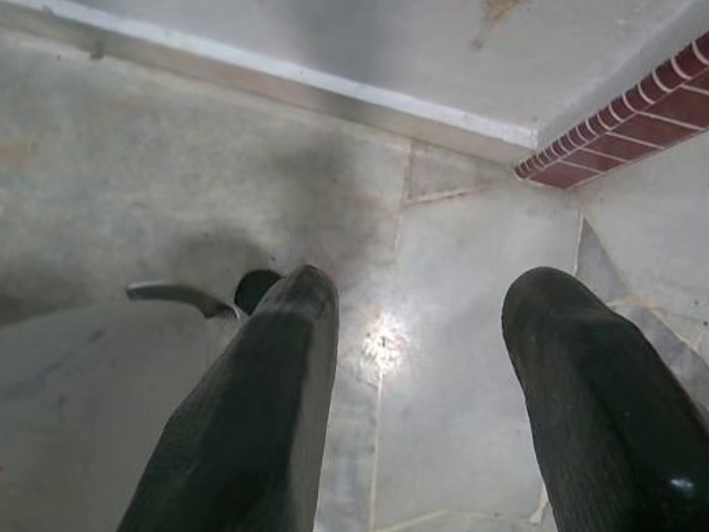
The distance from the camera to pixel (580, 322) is 7.6 cm.
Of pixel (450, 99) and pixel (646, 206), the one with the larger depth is pixel (646, 206).
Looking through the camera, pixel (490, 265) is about 66.3 cm away.
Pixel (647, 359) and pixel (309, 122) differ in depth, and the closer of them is pixel (647, 359).
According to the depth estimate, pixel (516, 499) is 66.4 cm from the camera.
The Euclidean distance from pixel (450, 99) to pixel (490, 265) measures 23.8 cm.
